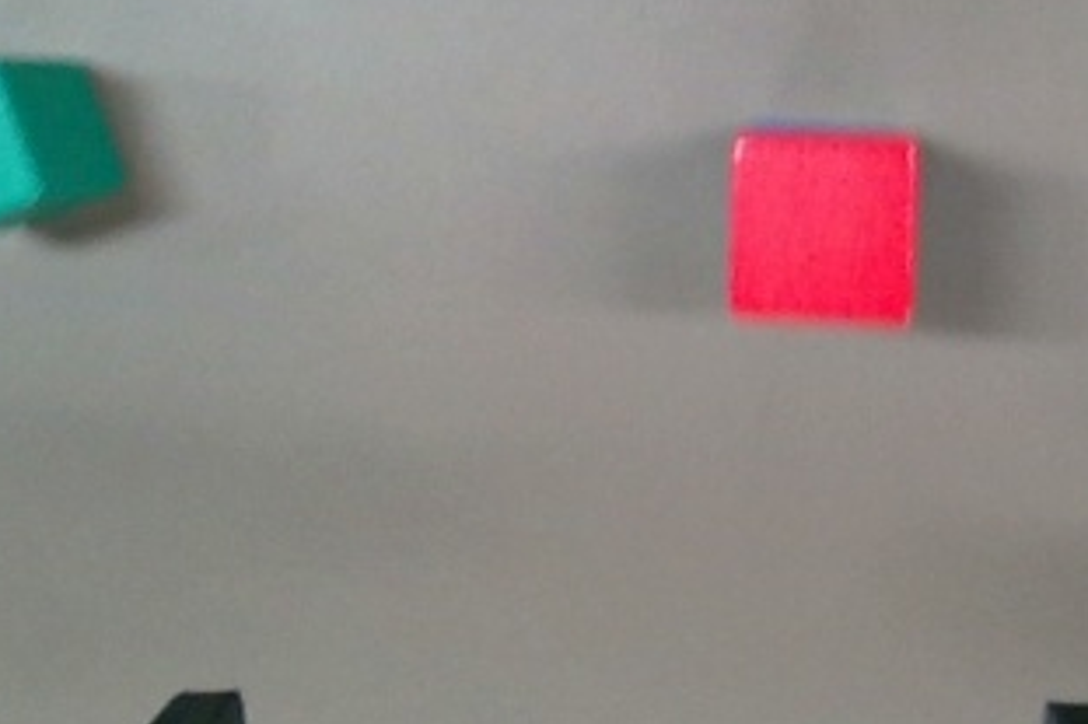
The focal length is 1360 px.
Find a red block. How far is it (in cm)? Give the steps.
Pixel: (827, 229)
Endpoints: (825, 131), (825, 323)
Size in pixels = 323 − 131 = 192 px
True size ≈ 5.4 cm
Depth = focal length × true size ÷ size in pixels = 1360 × 5.4 ÷ 192 = 38.3 cm
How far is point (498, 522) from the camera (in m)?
0.482
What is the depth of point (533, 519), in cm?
48.0
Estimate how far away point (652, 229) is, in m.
0.463
